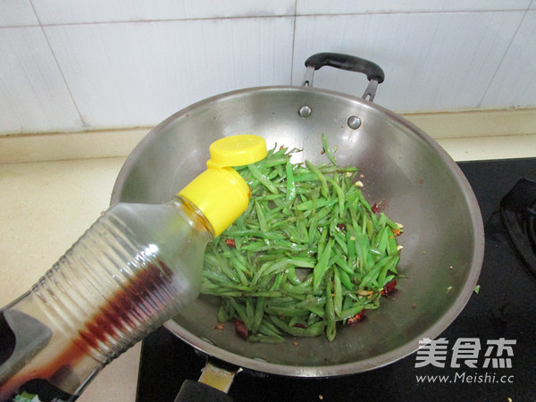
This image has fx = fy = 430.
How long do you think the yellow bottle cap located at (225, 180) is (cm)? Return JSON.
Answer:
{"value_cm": 7.0}
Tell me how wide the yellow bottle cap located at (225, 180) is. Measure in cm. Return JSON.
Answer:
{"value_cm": 3.8}
